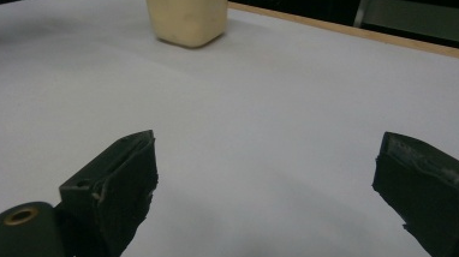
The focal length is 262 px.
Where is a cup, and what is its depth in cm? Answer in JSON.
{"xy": [186, 13], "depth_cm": 29.8}
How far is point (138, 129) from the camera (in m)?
0.218
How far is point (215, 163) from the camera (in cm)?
19.2
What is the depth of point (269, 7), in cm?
170.6
